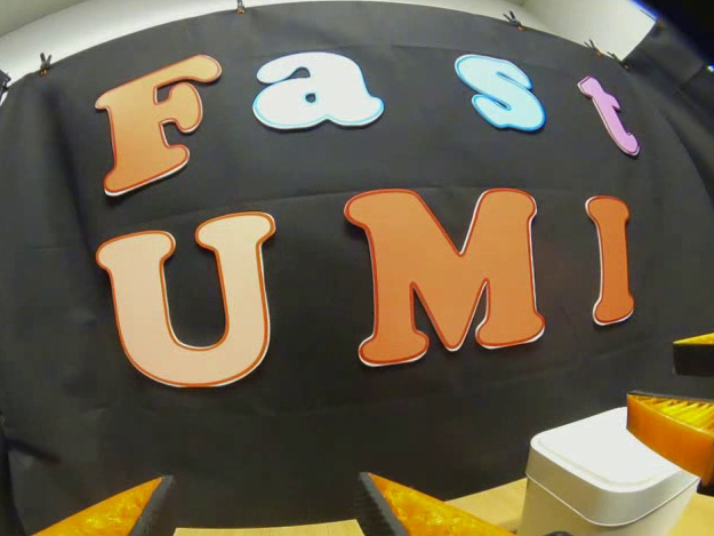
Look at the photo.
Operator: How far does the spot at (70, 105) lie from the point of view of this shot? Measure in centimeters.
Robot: 54.8
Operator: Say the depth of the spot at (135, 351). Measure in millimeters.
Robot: 495
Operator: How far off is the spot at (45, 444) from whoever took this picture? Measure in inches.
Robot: 15.3
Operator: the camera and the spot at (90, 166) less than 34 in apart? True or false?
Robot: true
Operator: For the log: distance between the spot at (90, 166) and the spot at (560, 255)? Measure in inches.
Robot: 36.8
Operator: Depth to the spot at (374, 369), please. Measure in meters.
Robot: 0.556
